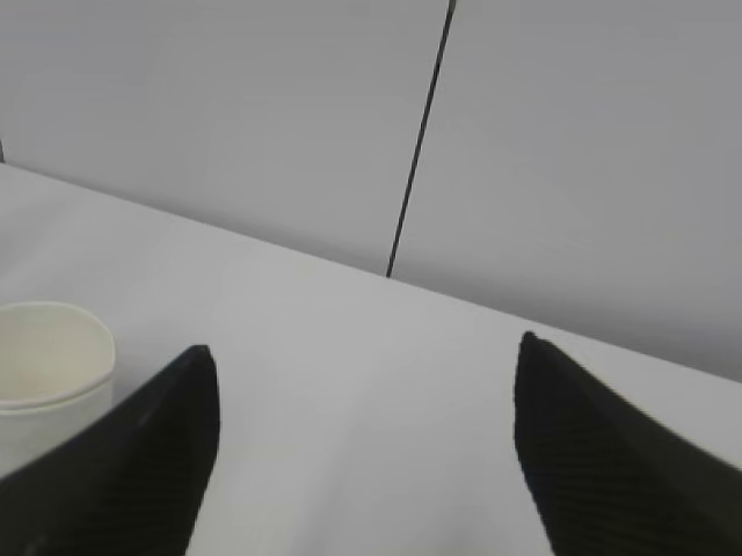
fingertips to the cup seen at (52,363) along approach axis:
16 centimetres
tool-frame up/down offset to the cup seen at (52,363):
11 centimetres down
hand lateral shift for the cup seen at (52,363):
17 centimetres to the left
